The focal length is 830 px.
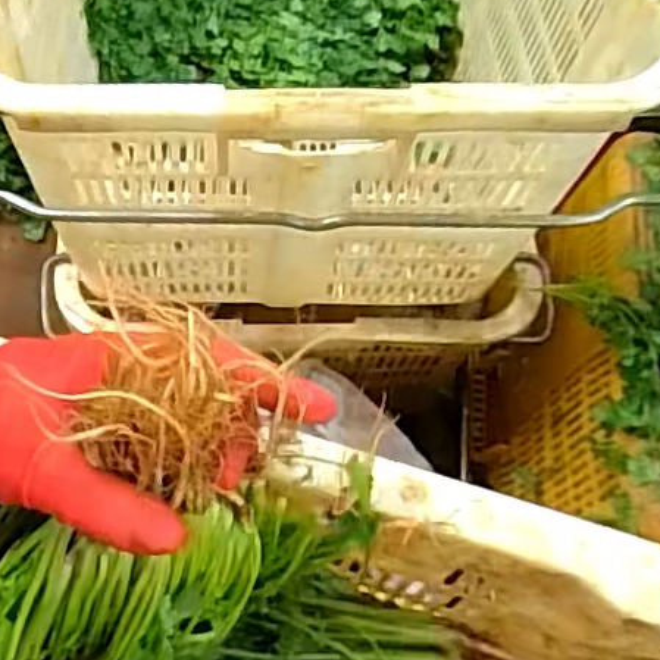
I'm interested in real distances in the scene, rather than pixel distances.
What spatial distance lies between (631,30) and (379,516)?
36.8 centimetres

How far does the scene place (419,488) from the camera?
398mm

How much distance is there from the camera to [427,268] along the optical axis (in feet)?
2.437

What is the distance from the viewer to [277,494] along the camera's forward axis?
0.381 m

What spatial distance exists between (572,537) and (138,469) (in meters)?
0.208

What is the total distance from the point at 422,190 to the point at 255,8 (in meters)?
0.399

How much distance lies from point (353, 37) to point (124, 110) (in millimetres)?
488

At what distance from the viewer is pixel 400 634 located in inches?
19.65

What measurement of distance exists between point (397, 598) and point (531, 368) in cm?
49.3

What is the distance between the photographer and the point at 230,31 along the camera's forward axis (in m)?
0.856

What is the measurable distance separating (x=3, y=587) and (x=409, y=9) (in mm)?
738

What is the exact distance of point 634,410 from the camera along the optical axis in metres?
0.711

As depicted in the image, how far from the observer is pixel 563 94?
48.6 centimetres

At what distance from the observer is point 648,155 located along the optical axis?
833mm

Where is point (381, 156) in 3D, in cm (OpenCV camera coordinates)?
(3.2, -11.3, 53.4)

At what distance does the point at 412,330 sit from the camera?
2.682ft

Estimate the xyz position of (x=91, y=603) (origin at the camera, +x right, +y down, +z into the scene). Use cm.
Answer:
(-9.4, 10.5, 33.2)

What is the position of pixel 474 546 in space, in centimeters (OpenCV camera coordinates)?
(6.0, 9.1, 39.9)
